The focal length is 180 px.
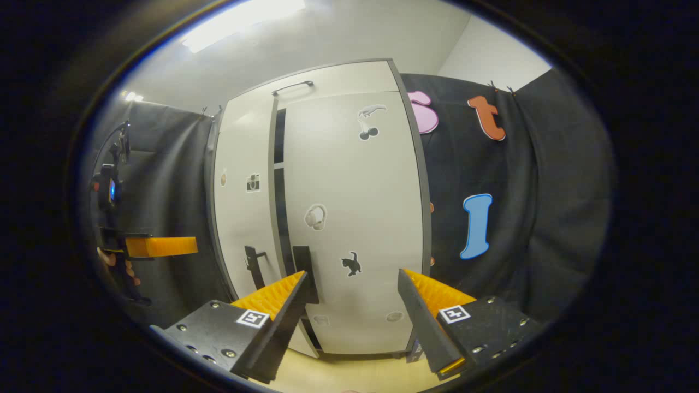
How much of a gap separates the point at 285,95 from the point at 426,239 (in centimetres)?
51.6

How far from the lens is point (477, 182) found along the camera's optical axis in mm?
549

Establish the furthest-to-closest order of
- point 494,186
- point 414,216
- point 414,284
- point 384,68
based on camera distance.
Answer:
point 494,186
point 384,68
point 414,216
point 414,284

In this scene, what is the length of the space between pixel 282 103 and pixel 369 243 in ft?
1.435

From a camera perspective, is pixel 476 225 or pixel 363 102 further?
pixel 476 225

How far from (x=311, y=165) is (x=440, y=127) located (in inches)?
21.59

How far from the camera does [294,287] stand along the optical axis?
117 mm

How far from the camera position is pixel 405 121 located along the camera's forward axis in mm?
296

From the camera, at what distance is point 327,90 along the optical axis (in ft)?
1.168

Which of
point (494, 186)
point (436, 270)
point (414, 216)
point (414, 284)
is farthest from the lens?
point (436, 270)

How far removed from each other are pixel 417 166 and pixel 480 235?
540 millimetres

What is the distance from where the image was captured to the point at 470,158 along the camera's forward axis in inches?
21.58

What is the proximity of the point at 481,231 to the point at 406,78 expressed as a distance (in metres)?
0.820

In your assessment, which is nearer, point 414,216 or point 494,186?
point 414,216

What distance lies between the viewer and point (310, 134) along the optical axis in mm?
322

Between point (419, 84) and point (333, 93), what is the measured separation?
0.503 m

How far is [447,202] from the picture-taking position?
1.939 feet

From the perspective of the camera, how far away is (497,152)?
0.509 meters

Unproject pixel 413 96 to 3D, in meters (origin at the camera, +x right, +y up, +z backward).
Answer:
(0.263, 0.498, -0.586)

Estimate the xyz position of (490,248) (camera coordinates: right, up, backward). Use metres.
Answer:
(0.592, -0.231, -0.549)

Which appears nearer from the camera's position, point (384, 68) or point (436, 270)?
point (384, 68)

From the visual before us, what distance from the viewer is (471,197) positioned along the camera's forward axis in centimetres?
56.2

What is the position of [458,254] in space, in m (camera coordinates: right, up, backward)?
(0.437, -0.247, -0.592)
